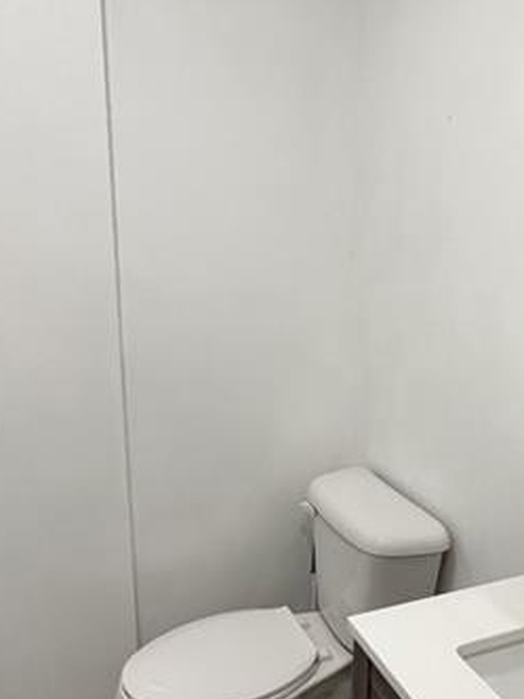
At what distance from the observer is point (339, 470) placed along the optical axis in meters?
1.88

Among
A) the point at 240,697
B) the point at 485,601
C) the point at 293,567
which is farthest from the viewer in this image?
the point at 293,567

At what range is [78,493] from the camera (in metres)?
1.71

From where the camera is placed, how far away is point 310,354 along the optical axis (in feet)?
6.08

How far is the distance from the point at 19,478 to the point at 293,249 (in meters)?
0.92

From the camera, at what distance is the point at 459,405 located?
142 centimetres

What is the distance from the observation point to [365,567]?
4.82ft

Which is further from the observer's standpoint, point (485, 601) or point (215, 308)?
point (215, 308)

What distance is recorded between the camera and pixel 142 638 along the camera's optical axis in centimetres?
183

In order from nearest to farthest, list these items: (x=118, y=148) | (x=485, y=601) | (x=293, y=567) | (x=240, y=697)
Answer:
(x=485, y=601) → (x=240, y=697) → (x=118, y=148) → (x=293, y=567)

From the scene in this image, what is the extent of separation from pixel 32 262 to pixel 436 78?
3.34 feet

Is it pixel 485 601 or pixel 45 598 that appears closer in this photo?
pixel 485 601

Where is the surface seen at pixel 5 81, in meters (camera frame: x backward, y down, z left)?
(-1.54, -0.57, 0.54)

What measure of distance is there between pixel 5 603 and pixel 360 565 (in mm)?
928

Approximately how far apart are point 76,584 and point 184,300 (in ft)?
2.66

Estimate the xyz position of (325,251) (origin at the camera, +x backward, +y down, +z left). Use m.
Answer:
(-1.83, -0.26, -0.19)

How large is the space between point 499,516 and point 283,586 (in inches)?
34.2

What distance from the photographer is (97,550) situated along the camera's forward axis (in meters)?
1.75

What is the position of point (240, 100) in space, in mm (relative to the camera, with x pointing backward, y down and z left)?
(-1706, -619, 37)

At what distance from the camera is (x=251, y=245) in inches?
69.3

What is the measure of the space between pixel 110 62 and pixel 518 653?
1.51 m

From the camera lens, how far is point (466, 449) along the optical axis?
1.40 meters
